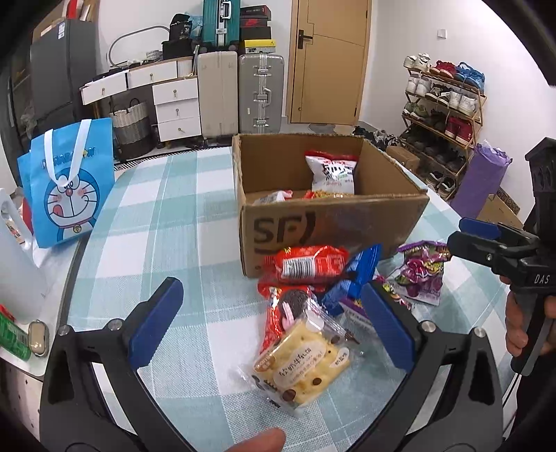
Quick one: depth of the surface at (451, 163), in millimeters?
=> 1118 mm or so.
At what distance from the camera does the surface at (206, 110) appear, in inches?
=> Depth: 57.9 in.
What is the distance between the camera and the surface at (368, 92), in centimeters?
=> About 218.0 cm.
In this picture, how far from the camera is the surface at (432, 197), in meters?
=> It's about 0.382 m away.
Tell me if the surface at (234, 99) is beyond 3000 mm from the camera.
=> no
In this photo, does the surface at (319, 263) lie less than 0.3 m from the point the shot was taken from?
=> yes
